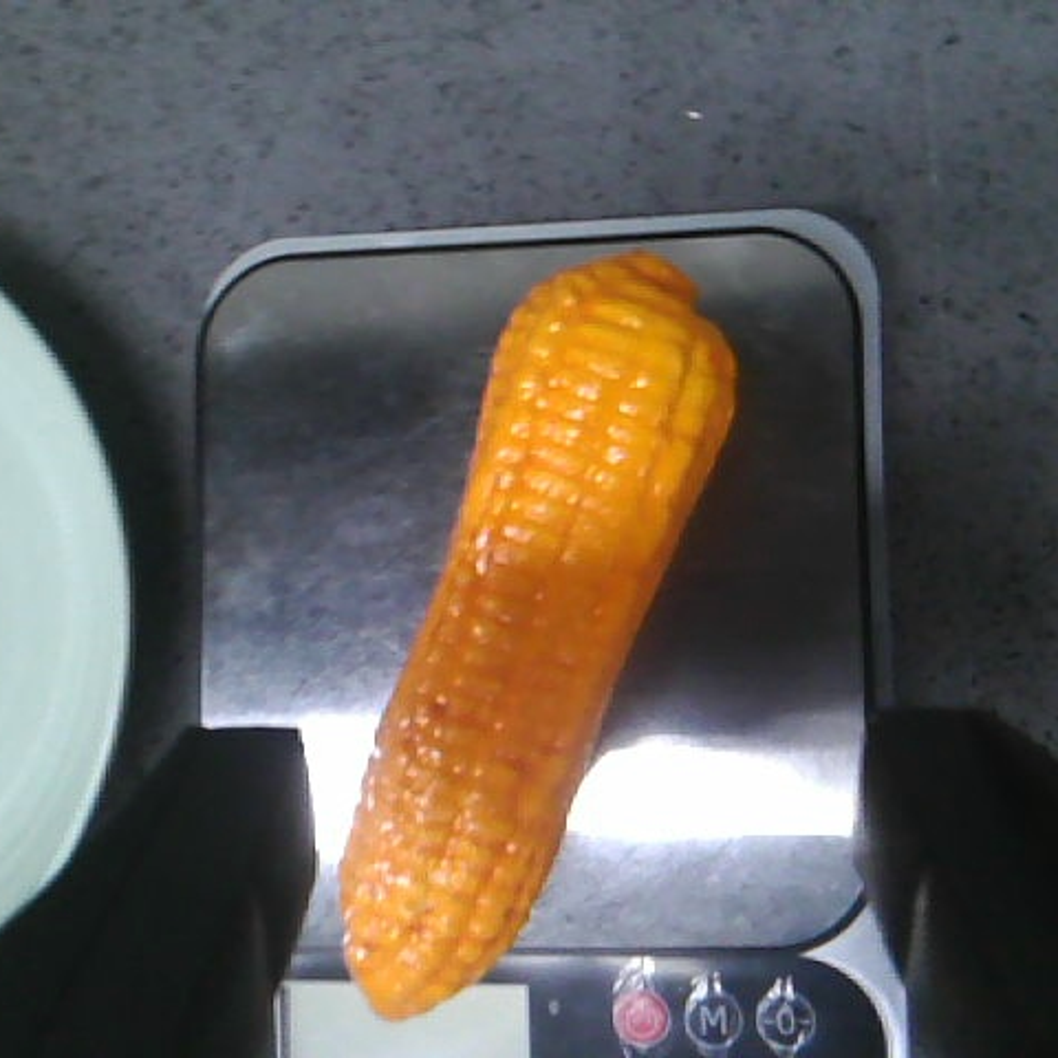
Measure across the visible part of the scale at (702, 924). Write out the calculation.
Real size ~ 13.8 cm
Edge pixels: (203, 658), (882, 632)
Apparent size = sqrt((882 - 203)**2 + (658 - 632)**2) = 679 px
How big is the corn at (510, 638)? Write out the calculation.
Real size ~ 13.6 cm
Edge pixels: (367, 995), (663, 261)
Apparent size = sqrt((663 - 367)**2 + (995 - 261)**2) = 791 px
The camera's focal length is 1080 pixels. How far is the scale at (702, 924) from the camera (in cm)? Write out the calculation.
Distance = focal length * real size / apparent size = 1080 * 13.8 / 679 = 21.9 cm
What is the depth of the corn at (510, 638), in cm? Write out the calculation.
Distance = focal length * real size / apparent size = 1080 * 13.6 / 791 = 18.6 cm
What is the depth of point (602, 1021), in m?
0.228
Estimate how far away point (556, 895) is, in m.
0.217
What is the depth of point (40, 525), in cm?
26.0
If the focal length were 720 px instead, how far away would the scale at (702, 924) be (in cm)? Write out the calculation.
Distance = focal length * real size / apparent size = 720 * 13.8 / 679 = 14.6 cm
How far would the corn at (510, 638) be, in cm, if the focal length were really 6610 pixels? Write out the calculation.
Distance = focal length * real size / apparent size = 6610 * 13.6 / 791 = 113.6 cm
